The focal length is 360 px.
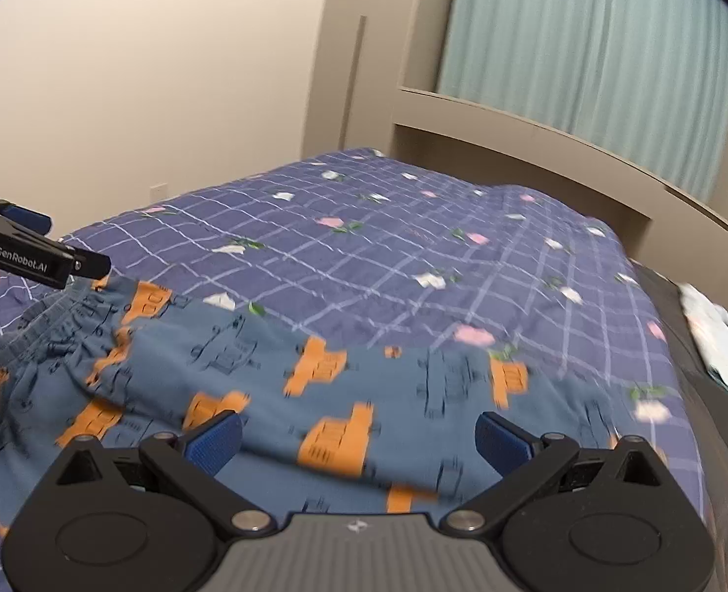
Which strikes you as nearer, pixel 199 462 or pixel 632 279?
pixel 199 462

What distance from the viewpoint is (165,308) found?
35.6cm

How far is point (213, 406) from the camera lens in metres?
0.23

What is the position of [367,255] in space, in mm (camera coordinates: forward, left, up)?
(552, -5, 61)

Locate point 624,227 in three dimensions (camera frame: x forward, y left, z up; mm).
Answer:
(1456, -1291, 367)

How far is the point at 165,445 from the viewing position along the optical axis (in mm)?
74

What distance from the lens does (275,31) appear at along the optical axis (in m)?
1.45

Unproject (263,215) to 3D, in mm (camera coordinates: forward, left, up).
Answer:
(624, 177, 144)

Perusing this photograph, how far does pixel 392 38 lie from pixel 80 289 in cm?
185.3

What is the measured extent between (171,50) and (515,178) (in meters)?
1.68

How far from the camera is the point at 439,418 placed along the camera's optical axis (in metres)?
0.27

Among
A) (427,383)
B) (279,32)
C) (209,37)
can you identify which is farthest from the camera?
(279,32)

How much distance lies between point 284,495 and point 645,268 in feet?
4.26

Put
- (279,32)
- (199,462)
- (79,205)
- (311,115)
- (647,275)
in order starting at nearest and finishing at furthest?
(199,462), (647,275), (79,205), (279,32), (311,115)

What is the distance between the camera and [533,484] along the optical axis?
0.06 m

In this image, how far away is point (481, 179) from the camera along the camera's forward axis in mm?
1780

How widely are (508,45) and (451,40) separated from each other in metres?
0.35

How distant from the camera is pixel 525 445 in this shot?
0.09 meters

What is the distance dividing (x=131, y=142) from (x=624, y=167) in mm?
2085

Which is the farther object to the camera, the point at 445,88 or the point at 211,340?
the point at 445,88

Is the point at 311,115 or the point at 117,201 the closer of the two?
the point at 117,201

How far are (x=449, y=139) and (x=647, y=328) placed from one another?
5.188ft

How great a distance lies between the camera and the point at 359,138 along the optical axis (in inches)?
73.14
